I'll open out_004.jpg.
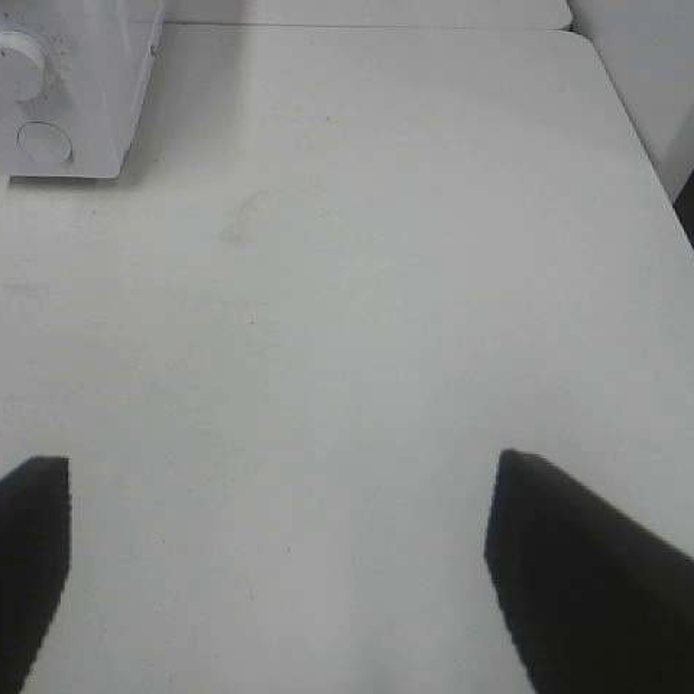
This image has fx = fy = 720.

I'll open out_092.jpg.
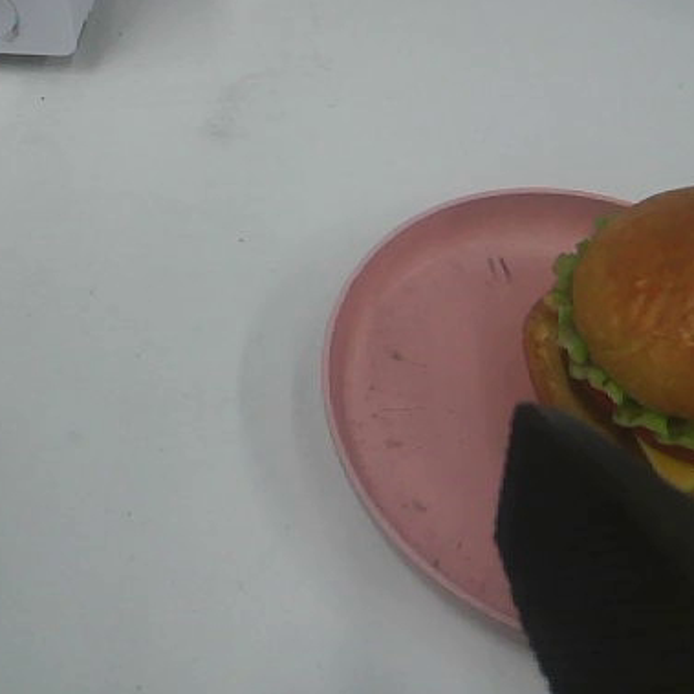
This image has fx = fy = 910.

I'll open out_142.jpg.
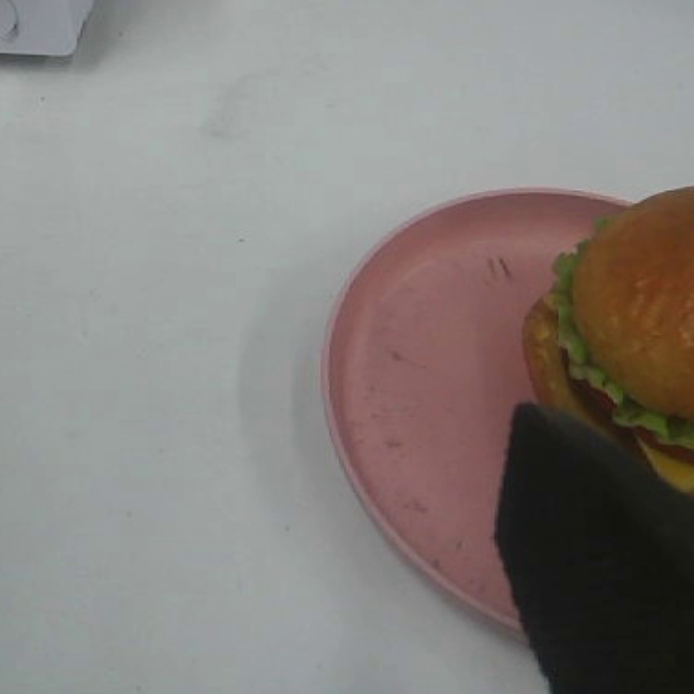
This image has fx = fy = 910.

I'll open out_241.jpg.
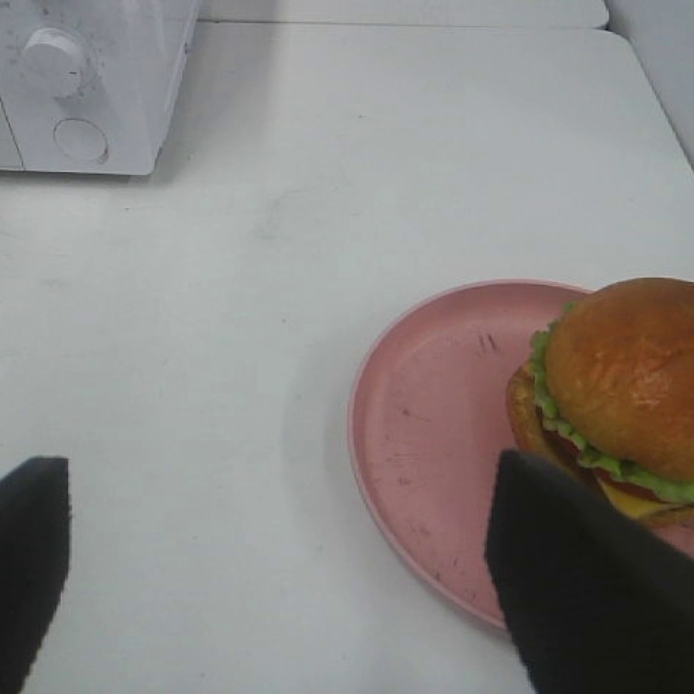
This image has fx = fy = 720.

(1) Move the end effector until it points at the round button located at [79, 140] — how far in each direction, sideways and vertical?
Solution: Shift it 12.9 centimetres left and 1.0 centimetres up.
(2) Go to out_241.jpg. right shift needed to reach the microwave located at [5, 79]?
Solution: no
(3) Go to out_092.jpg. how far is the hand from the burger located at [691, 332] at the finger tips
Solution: The fingertips are 24.4 centimetres from the burger located at [691, 332].
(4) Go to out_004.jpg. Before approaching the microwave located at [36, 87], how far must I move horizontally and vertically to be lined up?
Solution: Slide 13.9 centimetres left and 4.6 centimetres up.
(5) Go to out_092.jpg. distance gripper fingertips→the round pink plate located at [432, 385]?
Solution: Looks like 29.6 centimetres.
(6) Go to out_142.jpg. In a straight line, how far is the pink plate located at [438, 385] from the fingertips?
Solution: Roughly 29.7 centimetres.
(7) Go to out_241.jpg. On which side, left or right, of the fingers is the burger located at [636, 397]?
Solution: Going by the photo, right.
